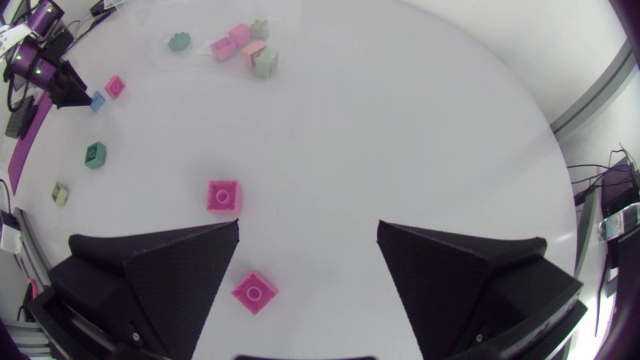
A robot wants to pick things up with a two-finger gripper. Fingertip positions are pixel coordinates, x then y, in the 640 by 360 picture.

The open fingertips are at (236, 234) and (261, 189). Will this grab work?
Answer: No

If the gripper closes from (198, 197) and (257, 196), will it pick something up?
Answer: Yes

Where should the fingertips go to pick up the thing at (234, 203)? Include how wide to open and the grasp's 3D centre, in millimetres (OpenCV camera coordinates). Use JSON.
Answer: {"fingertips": [[203, 199], [251, 200]], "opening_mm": 55, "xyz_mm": [-89, 33, 227]}

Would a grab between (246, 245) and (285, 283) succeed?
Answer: No

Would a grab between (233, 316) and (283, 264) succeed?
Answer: Yes

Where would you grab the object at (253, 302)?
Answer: [[237, 272], [277, 309]]

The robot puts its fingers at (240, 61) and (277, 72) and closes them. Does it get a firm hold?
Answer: Yes

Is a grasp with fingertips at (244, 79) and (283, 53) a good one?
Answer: Yes

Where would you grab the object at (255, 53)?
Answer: [[241, 60], [281, 68]]

